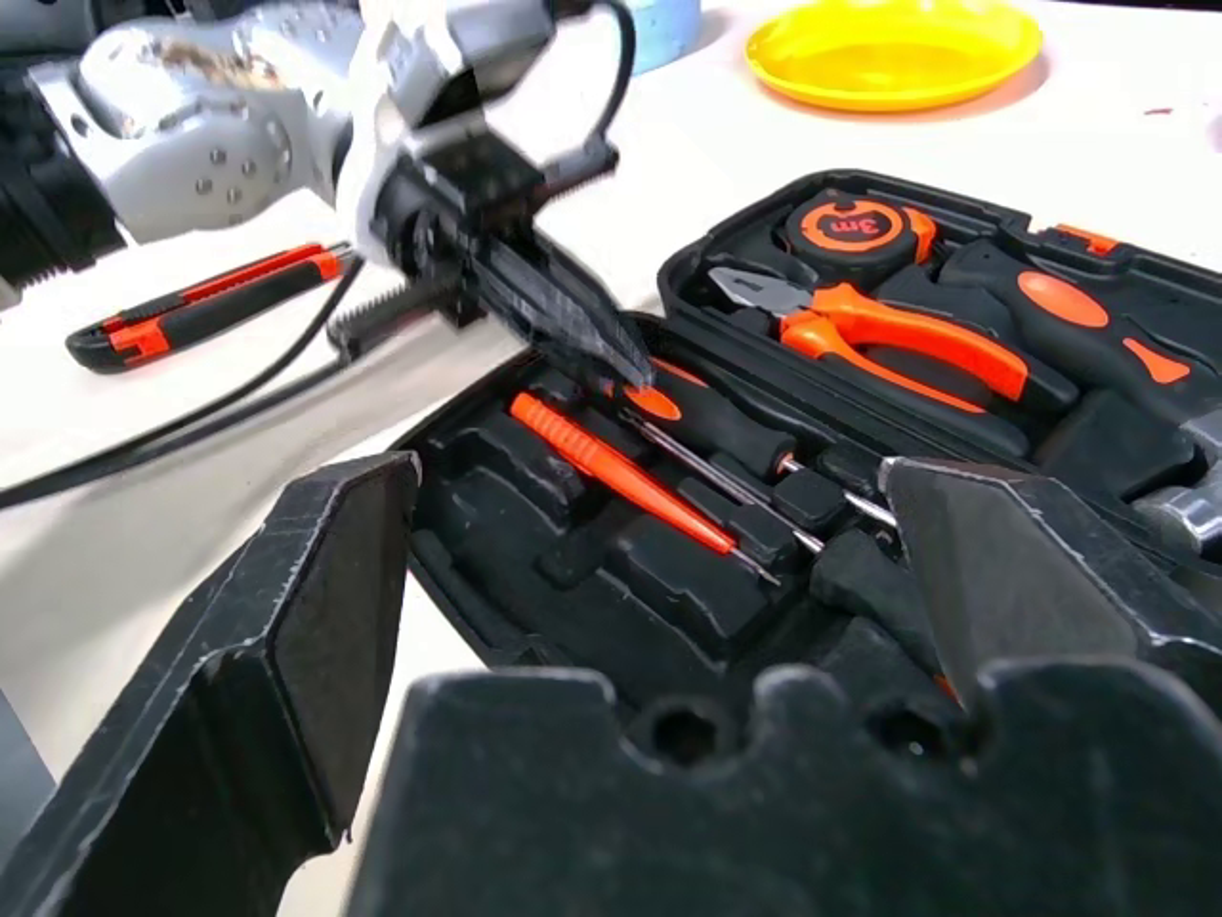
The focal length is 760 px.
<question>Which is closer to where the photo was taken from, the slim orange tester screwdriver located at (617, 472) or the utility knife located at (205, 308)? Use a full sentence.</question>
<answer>Between the slim orange tester screwdriver located at (617, 472) and the utility knife located at (205, 308), the one closer to the camera is the slim orange tester screwdriver.</answer>
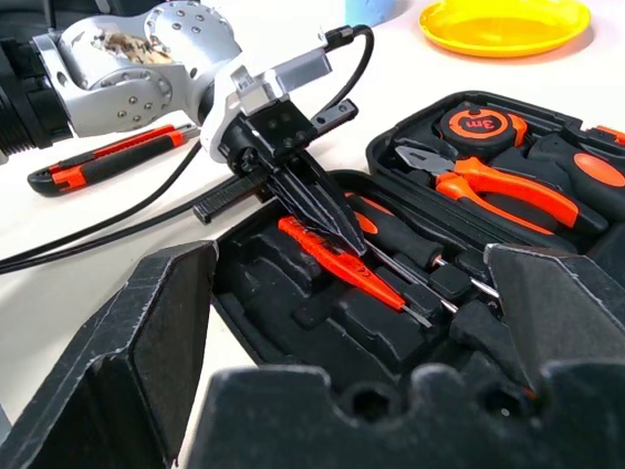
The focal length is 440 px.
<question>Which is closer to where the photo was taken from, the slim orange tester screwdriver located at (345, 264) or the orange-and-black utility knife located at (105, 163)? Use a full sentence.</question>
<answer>Between the slim orange tester screwdriver located at (345, 264) and the orange-and-black utility knife located at (105, 163), the one closer to the camera is the slim orange tester screwdriver.</answer>
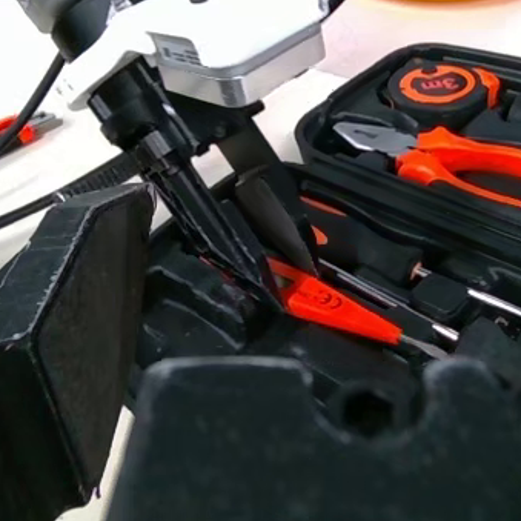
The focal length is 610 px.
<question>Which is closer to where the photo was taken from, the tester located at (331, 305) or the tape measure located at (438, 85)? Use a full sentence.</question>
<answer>Between the tester located at (331, 305) and the tape measure located at (438, 85), the one closer to the camera is the tester.</answer>
